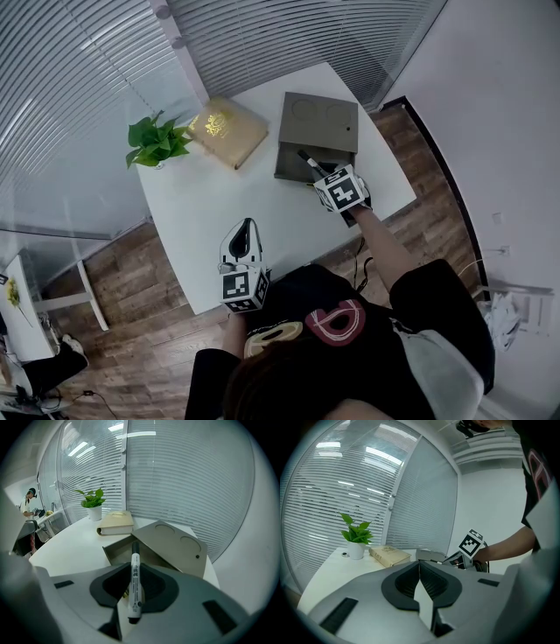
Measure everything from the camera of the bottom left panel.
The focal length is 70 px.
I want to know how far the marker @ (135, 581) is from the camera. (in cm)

8.9 cm.

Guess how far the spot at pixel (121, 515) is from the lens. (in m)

0.354 m.

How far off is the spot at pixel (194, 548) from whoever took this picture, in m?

0.167 m.

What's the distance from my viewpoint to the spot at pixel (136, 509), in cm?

44.8 cm.

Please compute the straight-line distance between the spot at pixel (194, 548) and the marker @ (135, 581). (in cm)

19.6 cm.

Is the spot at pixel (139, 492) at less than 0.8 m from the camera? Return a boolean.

True

